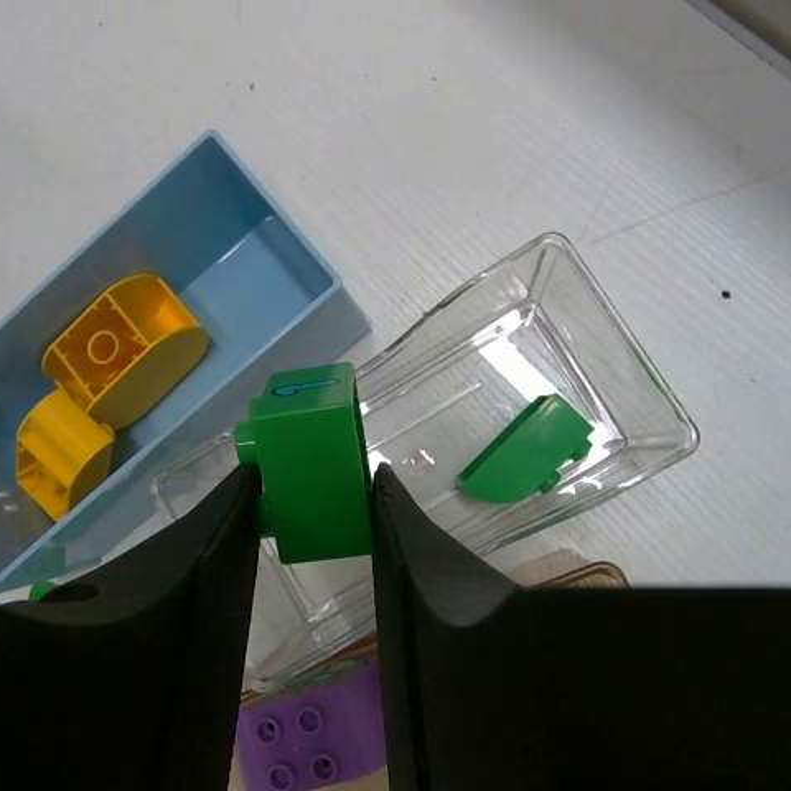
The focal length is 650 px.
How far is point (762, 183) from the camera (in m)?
0.251
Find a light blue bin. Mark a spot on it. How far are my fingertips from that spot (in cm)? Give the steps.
Where the fingertips would meet: at (317, 477), depth ≈ 14.9 cm
Light blue bin: at (276, 312), depth ≈ 28.1 cm
Forward = object depth − fingertip depth = 28.1 − 14.9 = 13.2 cm
Right of the fingertips ≈ -2.4 cm
Down from the fingertips ≈ -5.7 cm
Total distance = √(forward² + right² + down²) = √(13.2² + (-2.4)² + (-5.7)²) = 14.6 cm
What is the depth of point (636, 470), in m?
0.251
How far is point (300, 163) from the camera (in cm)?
28.9
